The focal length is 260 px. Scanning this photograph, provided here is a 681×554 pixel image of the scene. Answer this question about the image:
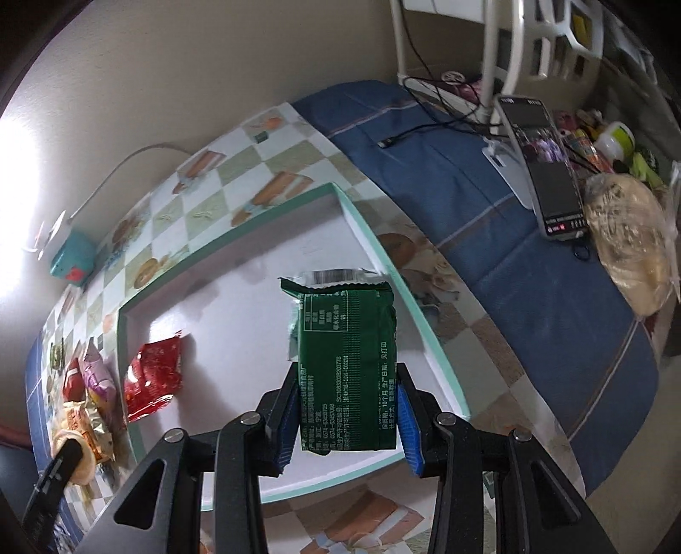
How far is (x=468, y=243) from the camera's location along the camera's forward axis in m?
0.218

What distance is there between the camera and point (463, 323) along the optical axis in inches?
7.62

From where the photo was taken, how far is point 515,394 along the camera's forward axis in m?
0.165

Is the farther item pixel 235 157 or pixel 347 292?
pixel 235 157

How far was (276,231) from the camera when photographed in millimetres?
248

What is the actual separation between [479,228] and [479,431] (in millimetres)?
207

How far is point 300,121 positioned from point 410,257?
0.287m

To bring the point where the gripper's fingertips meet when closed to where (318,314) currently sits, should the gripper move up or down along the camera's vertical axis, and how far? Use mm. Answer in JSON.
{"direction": "up", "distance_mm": 31}

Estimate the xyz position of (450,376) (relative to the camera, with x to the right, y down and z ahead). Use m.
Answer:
(0.069, 0.050, 0.157)

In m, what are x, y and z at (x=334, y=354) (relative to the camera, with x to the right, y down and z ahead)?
(-0.004, 0.021, 0.102)

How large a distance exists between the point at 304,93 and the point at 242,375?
47.6 centimetres

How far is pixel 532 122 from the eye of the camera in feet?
0.566

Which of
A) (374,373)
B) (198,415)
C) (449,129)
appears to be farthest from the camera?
(449,129)

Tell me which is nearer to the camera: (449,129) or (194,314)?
(194,314)

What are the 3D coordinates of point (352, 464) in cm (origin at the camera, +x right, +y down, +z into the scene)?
(0.5, 12.1, 16.7)

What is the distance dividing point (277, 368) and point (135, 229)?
0.361 m

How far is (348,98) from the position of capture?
0.348 meters

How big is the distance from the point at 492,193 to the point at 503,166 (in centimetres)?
5.7

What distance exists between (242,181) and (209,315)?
0.594 feet

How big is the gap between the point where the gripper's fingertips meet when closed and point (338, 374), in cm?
3.0

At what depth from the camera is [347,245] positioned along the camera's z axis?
0.769 feet

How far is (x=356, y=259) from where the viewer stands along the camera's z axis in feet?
0.746

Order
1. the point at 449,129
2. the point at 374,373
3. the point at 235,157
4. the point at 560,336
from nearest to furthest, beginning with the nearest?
the point at 374,373
the point at 560,336
the point at 449,129
the point at 235,157

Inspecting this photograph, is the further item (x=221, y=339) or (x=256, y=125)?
(x=256, y=125)

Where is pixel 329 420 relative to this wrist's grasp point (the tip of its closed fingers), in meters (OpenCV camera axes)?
(-0.007, 0.011, -0.033)

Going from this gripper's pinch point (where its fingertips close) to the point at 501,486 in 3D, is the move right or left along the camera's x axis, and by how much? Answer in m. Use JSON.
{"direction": "right", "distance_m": 0.048}

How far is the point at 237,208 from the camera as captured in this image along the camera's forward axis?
28.0 cm
